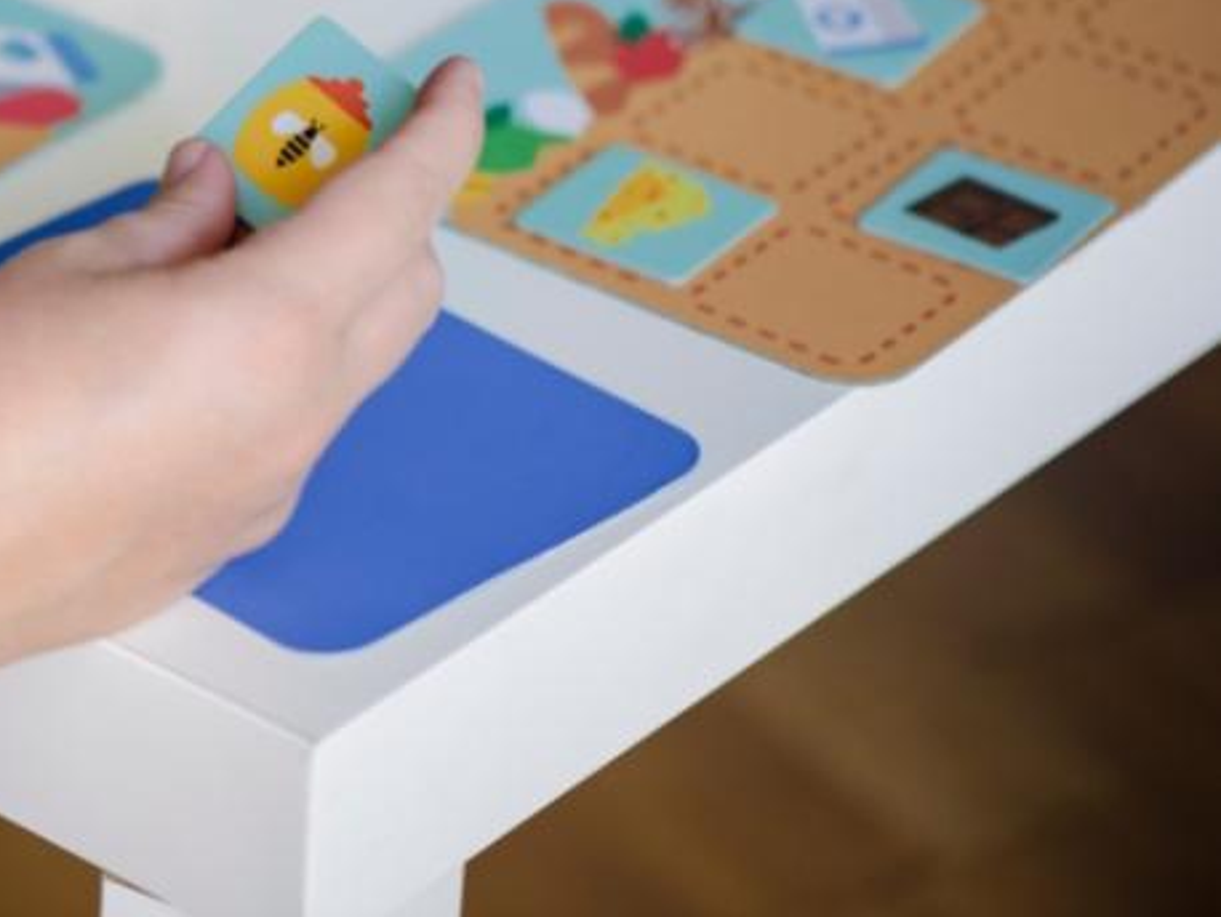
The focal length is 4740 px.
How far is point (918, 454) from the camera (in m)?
0.908
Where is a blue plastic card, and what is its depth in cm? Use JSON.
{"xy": [382, 481], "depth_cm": 86.6}
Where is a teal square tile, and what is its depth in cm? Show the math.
Location: (646, 214)
Edge pixels: (523, 209), (771, 214)
Span in pixels = sqrt((771 - 523)**2 + (214 - 209)**2) = 248 px
Real span ~ 4.9 cm
Depth = focal length * real span / span in pixels = 4740 * 4.9 / 248 = 93.7 cm
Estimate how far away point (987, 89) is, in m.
0.970
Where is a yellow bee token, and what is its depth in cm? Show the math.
Location: (307, 118)
Edge pixels: (238, 187), (377, 57)
Span in pixels = sqrt((377 - 238)**2 + (187 - 57)**2) = 190 px
Real span ~ 3.5 cm
Depth = focal length * real span / span in pixels = 4740 * 3.5 / 190 = 87.3 cm
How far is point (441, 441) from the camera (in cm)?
87.5
